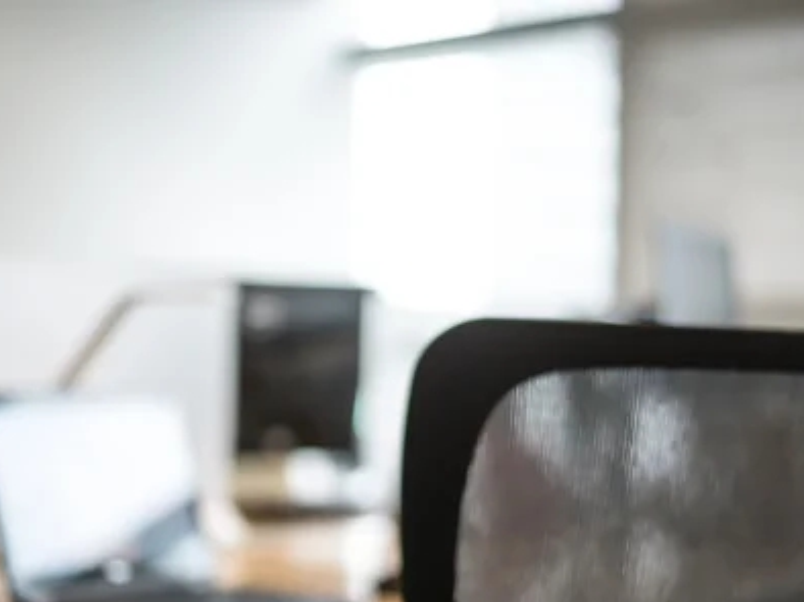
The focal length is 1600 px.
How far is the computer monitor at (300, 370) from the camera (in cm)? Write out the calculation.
Endpoints: (300, 285), (300, 446)
True size ≈ 25.0 cm
Size in pixels = 446 − 285 = 161 px
Depth = focal length × true size ÷ size in pixels = 1600 × 25.0 ÷ 161 = 248.4 cm
